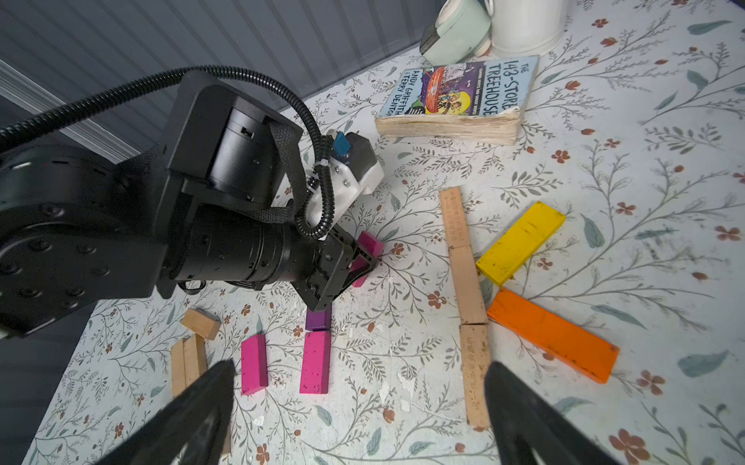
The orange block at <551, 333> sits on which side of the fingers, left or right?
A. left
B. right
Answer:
B
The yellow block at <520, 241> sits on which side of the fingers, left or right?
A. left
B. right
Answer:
B
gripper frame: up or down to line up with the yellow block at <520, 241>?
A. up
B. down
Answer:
B
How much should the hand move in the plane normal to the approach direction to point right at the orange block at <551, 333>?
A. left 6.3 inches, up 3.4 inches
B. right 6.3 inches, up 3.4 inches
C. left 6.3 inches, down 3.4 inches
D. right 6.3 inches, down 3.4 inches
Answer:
D
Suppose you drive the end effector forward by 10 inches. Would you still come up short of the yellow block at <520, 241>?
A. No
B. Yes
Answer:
A
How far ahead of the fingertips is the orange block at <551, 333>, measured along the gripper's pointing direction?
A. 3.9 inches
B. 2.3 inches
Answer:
A
